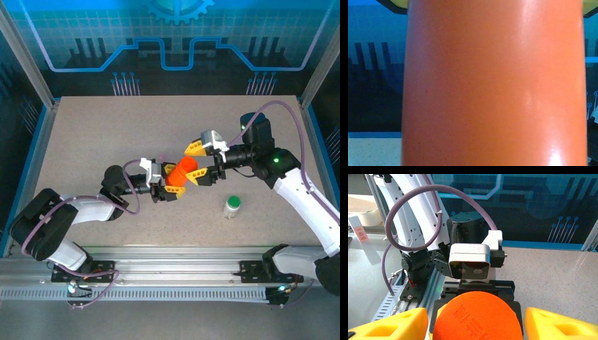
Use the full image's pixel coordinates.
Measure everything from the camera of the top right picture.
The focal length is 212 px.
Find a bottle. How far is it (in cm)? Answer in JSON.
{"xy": [494, 115], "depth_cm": 4.9}
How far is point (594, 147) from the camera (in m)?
0.365
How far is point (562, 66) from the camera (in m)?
0.054
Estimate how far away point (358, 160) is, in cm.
55.3
